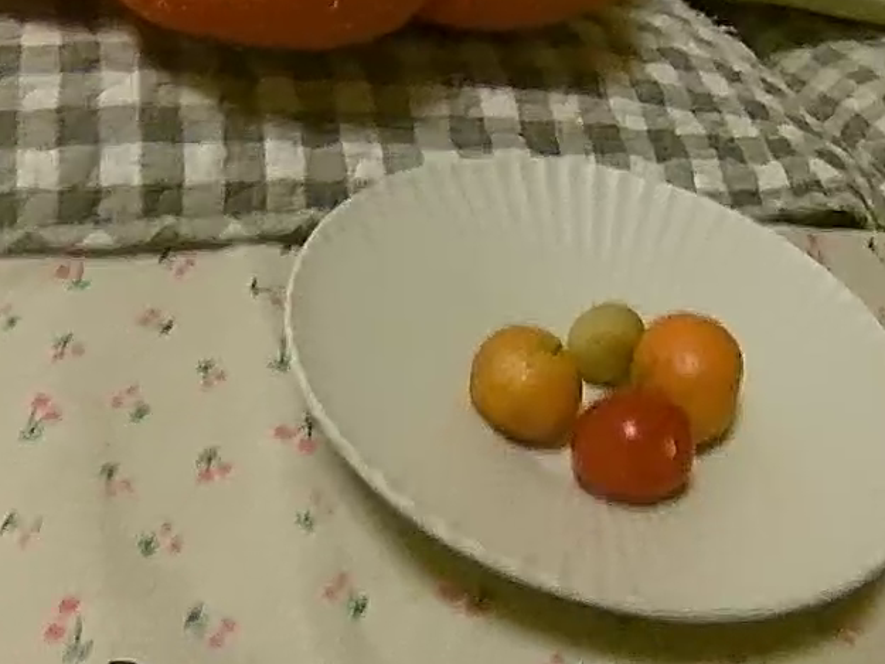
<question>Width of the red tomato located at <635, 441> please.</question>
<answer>3.7 cm.</answer>
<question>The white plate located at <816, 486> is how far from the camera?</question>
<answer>31.1 cm.</answer>
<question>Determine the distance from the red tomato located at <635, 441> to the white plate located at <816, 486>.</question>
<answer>6.6 cm.</answer>
